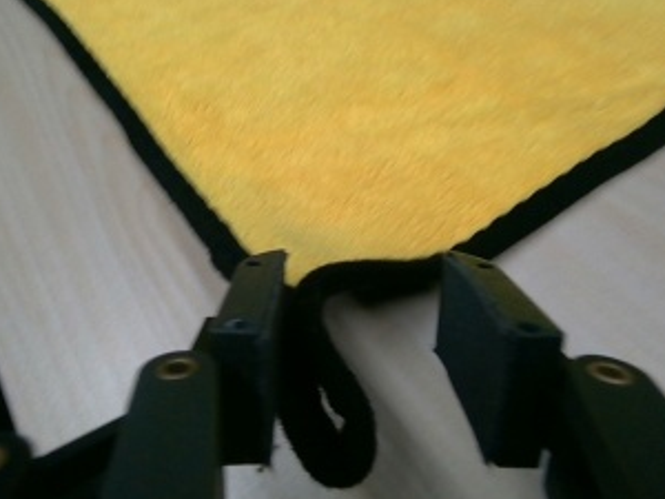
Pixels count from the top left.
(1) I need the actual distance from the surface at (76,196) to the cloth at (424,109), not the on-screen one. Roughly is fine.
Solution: 14cm
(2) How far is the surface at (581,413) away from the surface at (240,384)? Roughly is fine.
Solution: 5cm
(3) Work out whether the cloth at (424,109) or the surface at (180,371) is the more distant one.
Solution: the cloth at (424,109)
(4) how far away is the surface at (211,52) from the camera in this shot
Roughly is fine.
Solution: 22cm
